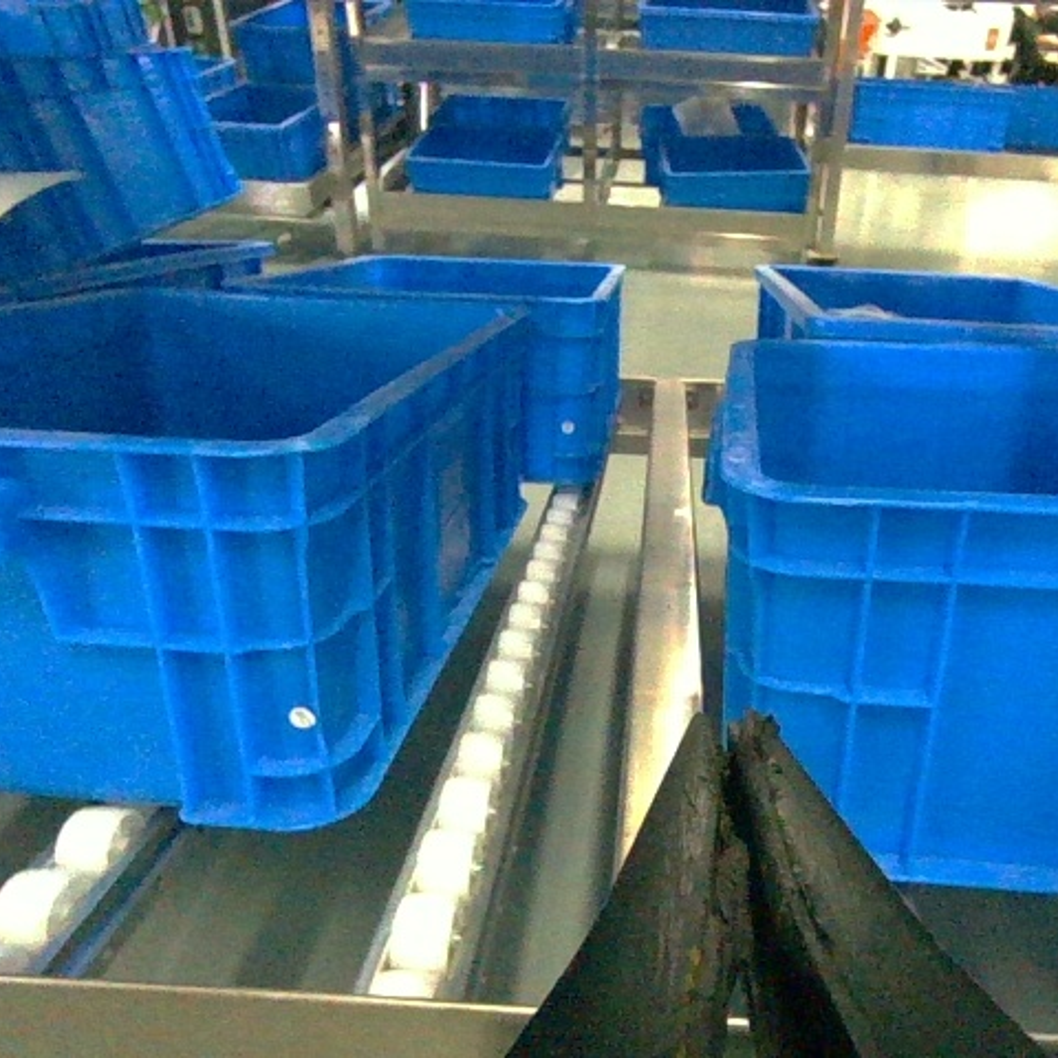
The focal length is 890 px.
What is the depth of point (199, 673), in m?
0.328
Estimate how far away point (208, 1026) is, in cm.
28.4
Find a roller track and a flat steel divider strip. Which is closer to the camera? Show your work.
Roller track: pixel (494, 728), depth: about 45.4 cm
Flat steel divider strip: pixel (662, 640), depth: about 50.7 cm
Comparison: 45.4 < 50.7
Answer: roller track
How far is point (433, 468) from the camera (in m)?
0.444
